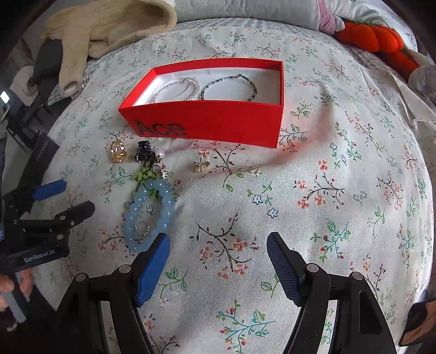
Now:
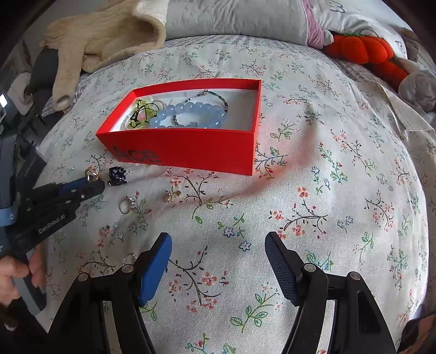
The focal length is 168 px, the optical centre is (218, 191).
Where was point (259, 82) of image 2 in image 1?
[281, 62]
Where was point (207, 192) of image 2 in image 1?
[235, 162]
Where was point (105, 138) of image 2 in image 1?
[128, 112]
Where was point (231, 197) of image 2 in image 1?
[259, 166]
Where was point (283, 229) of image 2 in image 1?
[306, 198]
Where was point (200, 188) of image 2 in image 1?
[229, 159]
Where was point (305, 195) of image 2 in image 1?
[325, 168]
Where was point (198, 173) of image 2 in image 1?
[225, 145]
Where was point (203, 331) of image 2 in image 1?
[235, 298]
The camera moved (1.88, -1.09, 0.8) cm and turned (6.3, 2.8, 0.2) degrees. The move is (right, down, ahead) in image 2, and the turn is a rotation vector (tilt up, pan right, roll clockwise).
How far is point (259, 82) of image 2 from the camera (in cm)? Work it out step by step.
Same point in image 1: (281, 62)
Lens distortion: too large to triangulate
Estimated depth ≈ 14.2 cm
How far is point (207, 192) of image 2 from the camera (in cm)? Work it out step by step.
Same point in image 1: (235, 162)
Lens distortion: small
Corrected for the turn = (235, 162) rotated by (-6.3, -2.8, -0.2) degrees = (227, 181)
Parallax in x = 227 - 207 = 20 px
Pixels from centre = 227 - 218 = 9 px
Depth = (focal length × move right - pixels from centre × move ahead) / parallax = (168 × 1.88 - 9 × 0.8) / 20 = (315.84 - 7.2) / 20 = 308.64 / 20 = 15.4 cm
